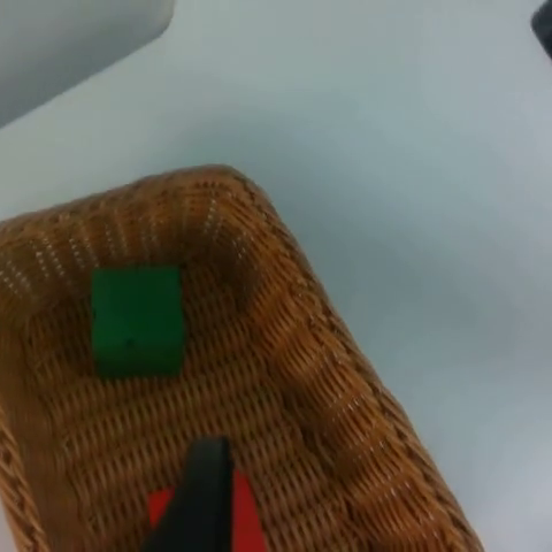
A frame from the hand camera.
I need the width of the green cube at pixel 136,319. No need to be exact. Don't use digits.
five centimetres
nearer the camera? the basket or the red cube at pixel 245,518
the red cube
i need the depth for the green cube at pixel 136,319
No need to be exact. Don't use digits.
thirty-eight centimetres
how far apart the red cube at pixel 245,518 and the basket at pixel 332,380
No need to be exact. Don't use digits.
nine centimetres
